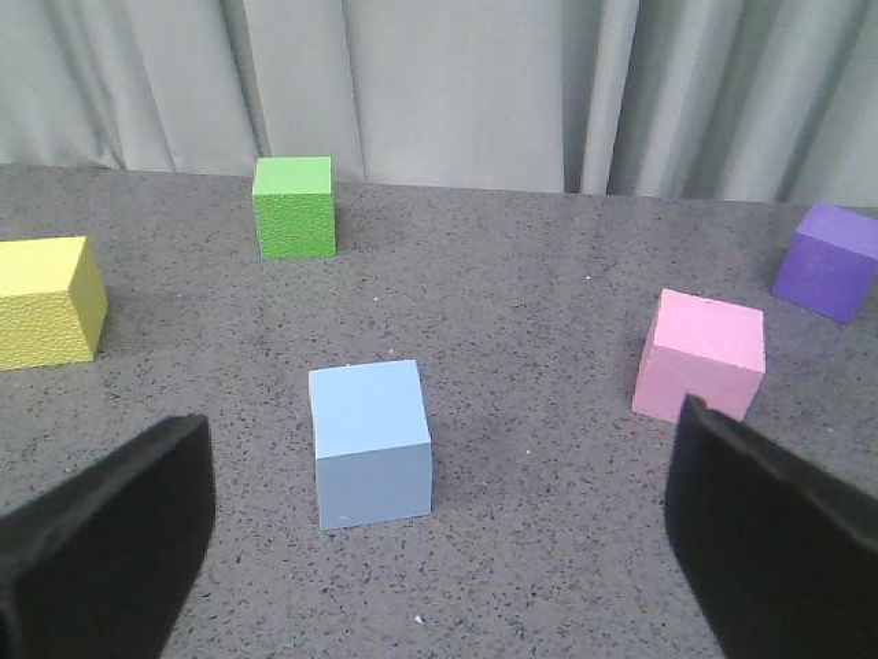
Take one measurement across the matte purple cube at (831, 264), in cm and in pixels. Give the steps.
Real size ≈ 7.8 cm
Opposite edges: (814, 309), (852, 213)
Size in pixels = sqrt((852 - 814)^2 + (309 - 213)^2) = 103 px
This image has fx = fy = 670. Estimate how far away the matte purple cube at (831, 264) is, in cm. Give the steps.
Distance = focal length * real size / size in pixels = 670 * 7.8 / 103 = 50.7 cm
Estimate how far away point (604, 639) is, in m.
0.321
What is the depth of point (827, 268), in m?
0.503
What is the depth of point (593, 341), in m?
0.488
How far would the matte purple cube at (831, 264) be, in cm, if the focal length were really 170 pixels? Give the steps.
Distance = focal length * real size / size in pixels = 170 * 7.8 / 103 = 12.9 cm
